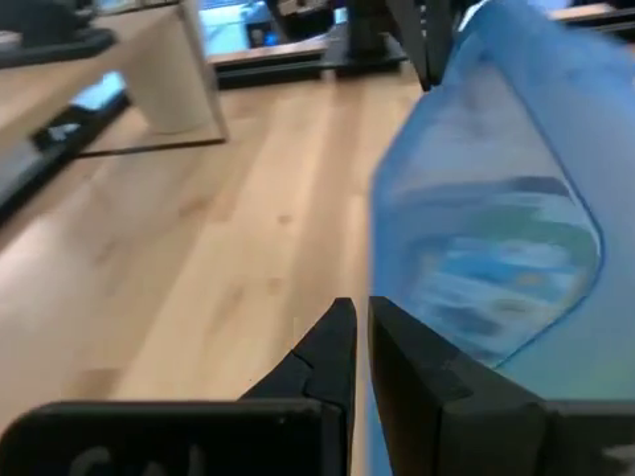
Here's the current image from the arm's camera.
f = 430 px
**Which would the camera see as farther away: the surface at (338, 122) or the surface at (187, 347)?**
My answer is the surface at (338, 122).

**So how much further back is the surface at (175, 115) than the surface at (453, 377), then?**
45.1 cm.

**If you measured from the camera, would the surface at (229, 159) or the surface at (389, 365) be closer?**
That's the surface at (389, 365).

**Compute the depth of the surface at (28, 220) in camera coordinates.**
Somewhere near 45.0 cm.

**Can you estimate how far the surface at (229, 159) is from the surface at (389, 365)?**
Straight line: 42.5 cm.

**From the surface at (175, 115), how far is the surface at (453, 377)?**
They're about 51.8 cm apart.

